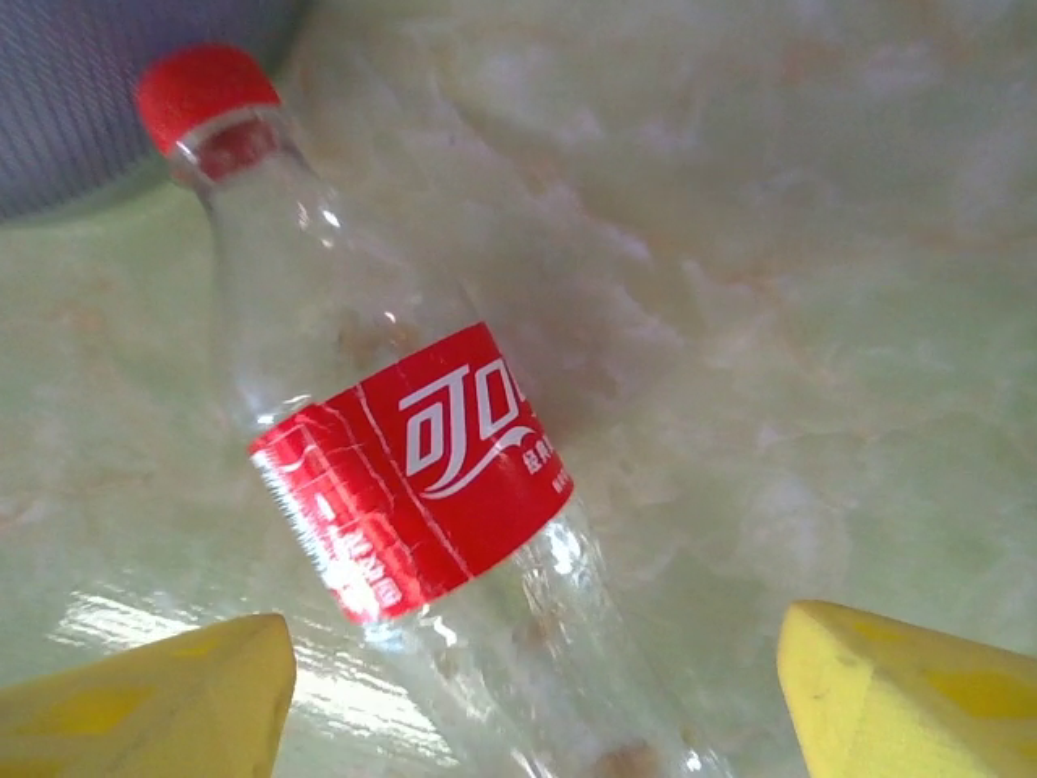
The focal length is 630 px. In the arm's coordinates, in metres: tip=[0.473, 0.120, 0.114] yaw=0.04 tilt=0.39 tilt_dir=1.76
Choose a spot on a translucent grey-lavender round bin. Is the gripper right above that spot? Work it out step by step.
Translucent grey-lavender round bin: pixel (73, 57)
Spot straight below the gripper: (545, 553)
Error right in the image ≈ -0.103 m
Error up in the image ≈ 0.110 m
Image right, in the arm's axes = (cos(yaw), sin(yaw)) = (cos(0.04), sin(0.04)) = (0.999, 0.040)
Image up, in the arm's axes = (-sin(yaw), cos(yaw)) = (-0.040, 0.999)
Move = error right × image right + error up × image up = -0.103 × (0.999, 0.040) + 0.110 × (-0.040, 0.999) = (-0.107, 0.106) m
Target = tip + move = (0.473, 0.120) + (-0.107, 0.106) = (0.366, 0.226) m
Length of the move = √((-0.107)² + 0.106²) = 0.151 m
Lined up (within 0.02 m)? 0.151 ≥ 0.02, so no
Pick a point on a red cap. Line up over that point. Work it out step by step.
Red cap: pixel (211, 80)
Spot straight below the gripper: (545, 553)
Error right in the image ≈ -0.072 m
Error up in the image ≈ 0.105 m
Image right, in the arm's axes = (cos(yaw), sin(yaw)) = (cos(0.04), sin(0.04)) = (0.999, 0.040)
Image up, in the arm's axes = (-sin(yaw), cos(yaw)) = (-0.040, 0.999)
Move = error right × image right + error up × image up = -0.072 × (0.999, 0.040) + 0.105 × (-0.040, 0.999) = (-0.076, 0.102) m
Target = tip + move = (0.473, 0.120) + (-0.076, 0.102) = (0.397, 0.222) m
Length of the move = √((-0.076)² + 0.102²) = 0.127 m
Already lined up (within 0.02 m)? 0.127 ≥ 0.02, so no
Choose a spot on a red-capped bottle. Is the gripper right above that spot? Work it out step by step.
Red-capped bottle: pixel (412, 469)
Spot straight below the gripper: (545, 553)
Error right in the image ≈ -0.025 m
Error up in the image ≈ 0.020 m
Image right, in the arm's axes = (cos(yaw), sin(yaw)) = (cos(0.04), sin(0.04)) = (0.999, 0.040)
Image up, in the arm's axes = (-sin(yaw), cos(yaw)) = (-0.040, 0.999)
Move = error right × image right + error up × image up = -0.025 × (0.999, 0.040) + 0.020 × (-0.040, 0.999) = (-0.026, 0.019) m
Target = tip + move = (0.473, 0.120) + (-0.026, 0.019) = (0.447, 0.139) m
Length of the move = √((-0.026)² + 0.019²) = 0.032 m
Lined up (within 0.02 m)? 0.032 ≥ 0.02, so no
